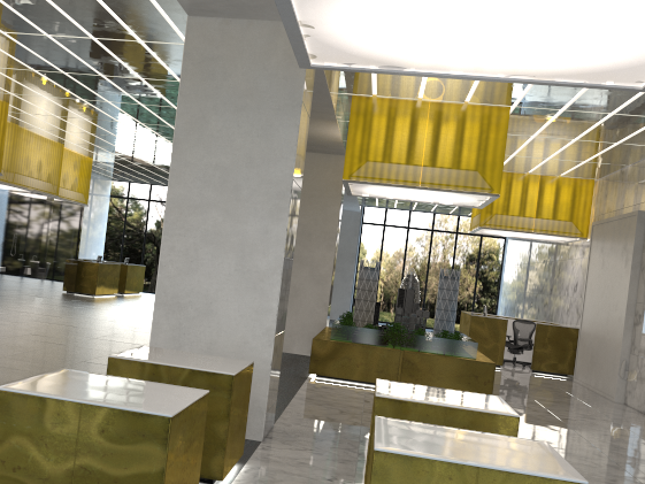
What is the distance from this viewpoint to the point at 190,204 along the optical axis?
12.7 meters

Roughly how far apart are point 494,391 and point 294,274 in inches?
237

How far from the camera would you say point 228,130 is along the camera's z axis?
501 inches

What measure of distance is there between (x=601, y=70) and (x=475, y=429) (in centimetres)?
332

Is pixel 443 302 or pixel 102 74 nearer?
pixel 102 74

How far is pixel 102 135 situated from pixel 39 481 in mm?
26306

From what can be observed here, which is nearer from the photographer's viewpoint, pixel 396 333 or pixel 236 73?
pixel 236 73

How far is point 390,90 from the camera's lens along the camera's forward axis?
775 inches

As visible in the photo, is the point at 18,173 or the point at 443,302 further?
the point at 18,173

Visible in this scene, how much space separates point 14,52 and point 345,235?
1216 inches

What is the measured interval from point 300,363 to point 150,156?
16.3 meters

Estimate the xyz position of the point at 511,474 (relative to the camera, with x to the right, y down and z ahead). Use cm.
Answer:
(114, 145, 641)

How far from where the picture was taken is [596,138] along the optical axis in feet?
76.5

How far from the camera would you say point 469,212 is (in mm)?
48670

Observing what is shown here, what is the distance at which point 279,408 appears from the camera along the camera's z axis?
15.7 m

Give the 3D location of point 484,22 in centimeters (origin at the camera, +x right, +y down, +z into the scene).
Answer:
(113, -157, 740)

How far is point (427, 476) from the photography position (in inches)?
253

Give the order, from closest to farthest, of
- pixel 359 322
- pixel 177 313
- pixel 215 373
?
pixel 215 373, pixel 177 313, pixel 359 322

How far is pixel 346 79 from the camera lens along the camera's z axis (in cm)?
1900

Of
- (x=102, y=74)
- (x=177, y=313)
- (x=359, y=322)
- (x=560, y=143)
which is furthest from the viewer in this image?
(x=560, y=143)

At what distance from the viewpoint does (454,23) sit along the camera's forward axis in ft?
24.6

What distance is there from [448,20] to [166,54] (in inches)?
449

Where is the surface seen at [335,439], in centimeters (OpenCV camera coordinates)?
(14, 268, 1352)
